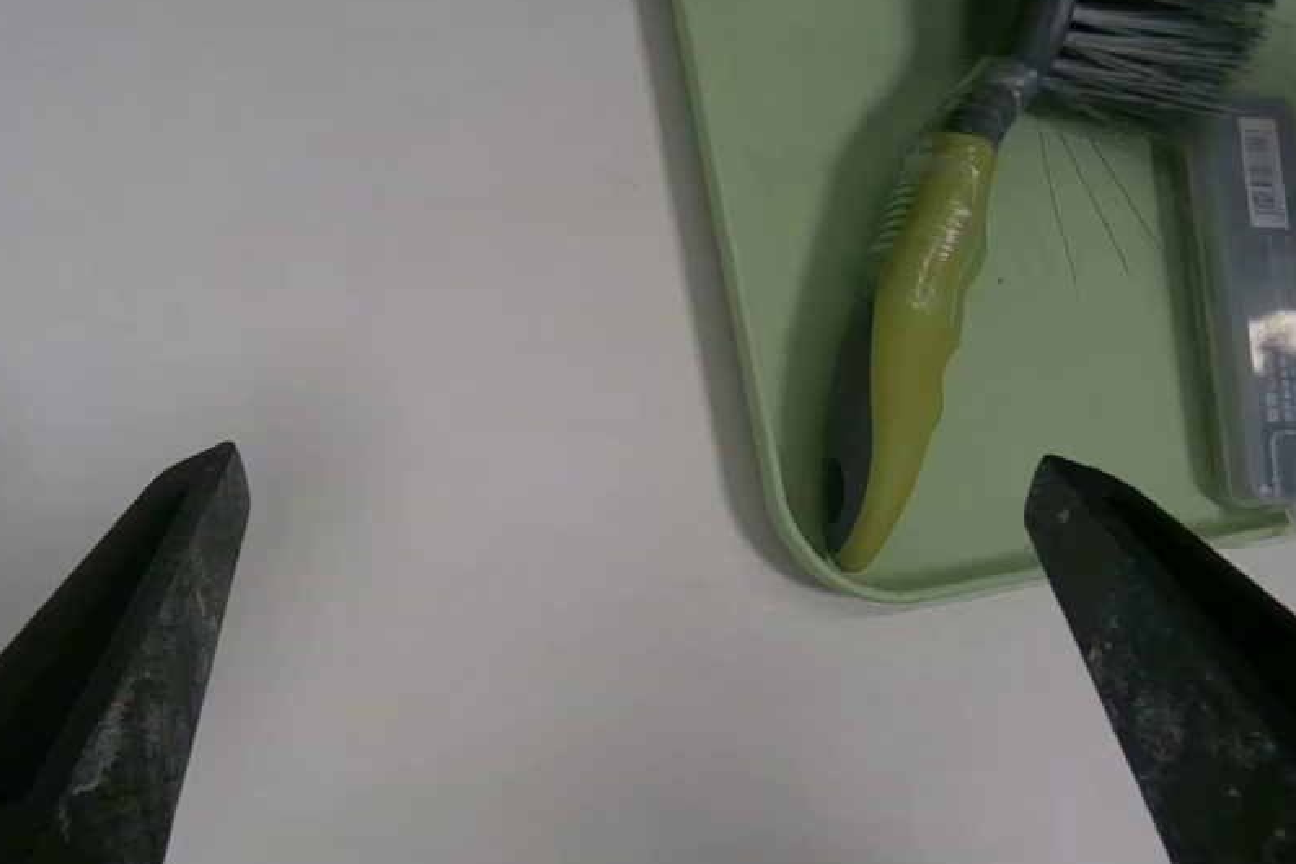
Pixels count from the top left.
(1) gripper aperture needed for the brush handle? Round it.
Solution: 1 inch
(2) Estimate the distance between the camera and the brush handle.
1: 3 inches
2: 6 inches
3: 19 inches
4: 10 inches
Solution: 4
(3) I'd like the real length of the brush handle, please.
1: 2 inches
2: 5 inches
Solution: 2
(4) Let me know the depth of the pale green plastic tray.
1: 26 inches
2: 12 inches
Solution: 2
